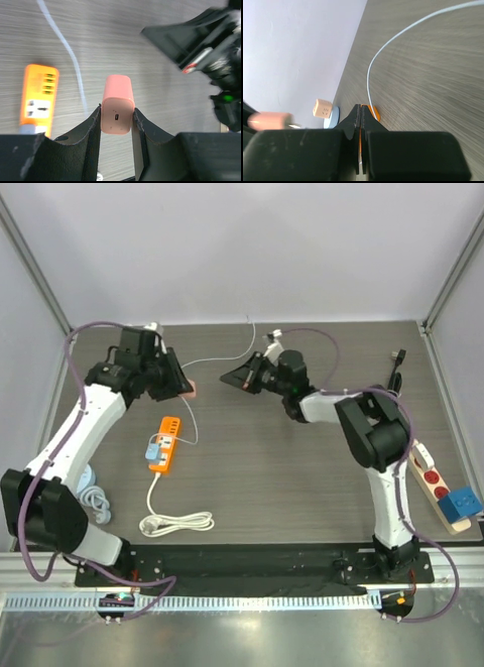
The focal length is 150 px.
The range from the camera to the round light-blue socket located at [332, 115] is 0.54 metres.
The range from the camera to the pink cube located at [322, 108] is 0.53 metres.
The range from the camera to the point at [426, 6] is 0.27 metres.
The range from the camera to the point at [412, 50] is 0.28 metres.
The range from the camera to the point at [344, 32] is 0.62 metres.
